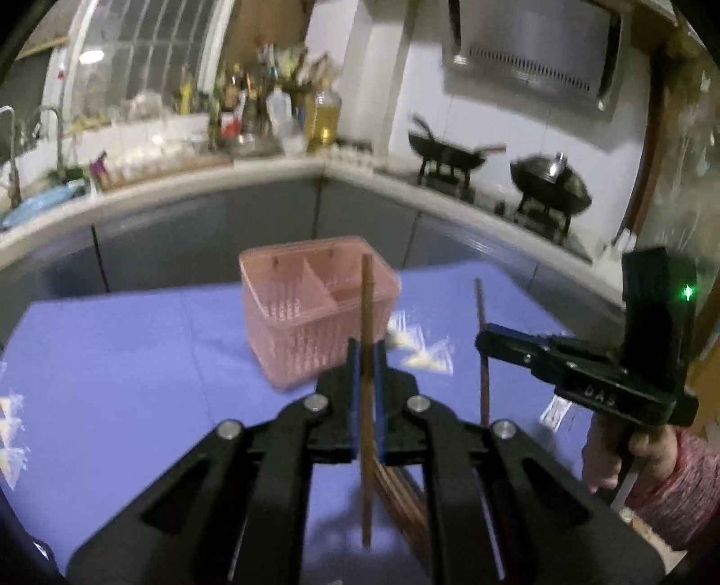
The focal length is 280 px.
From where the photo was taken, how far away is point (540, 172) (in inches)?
25.72

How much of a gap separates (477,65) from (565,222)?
709 mm

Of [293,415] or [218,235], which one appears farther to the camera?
[218,235]

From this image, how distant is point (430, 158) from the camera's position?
0.856m

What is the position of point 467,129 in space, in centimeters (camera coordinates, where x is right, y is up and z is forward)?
(46.2, 69.7, 104.3)

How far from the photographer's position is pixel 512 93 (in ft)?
2.827

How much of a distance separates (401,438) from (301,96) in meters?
1.304

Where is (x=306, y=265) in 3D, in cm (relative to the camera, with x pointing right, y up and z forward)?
(-6.8, 2.2, 31.8)

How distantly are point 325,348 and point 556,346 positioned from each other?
218 mm

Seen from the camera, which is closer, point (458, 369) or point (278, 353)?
point (278, 353)

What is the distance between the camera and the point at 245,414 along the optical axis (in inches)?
9.47

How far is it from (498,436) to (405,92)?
1442 millimetres

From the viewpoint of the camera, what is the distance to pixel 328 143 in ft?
3.538

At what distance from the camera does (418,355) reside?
37.2 cm

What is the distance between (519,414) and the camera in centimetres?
30.6

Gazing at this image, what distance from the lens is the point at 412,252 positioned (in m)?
0.833

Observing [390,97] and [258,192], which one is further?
[390,97]
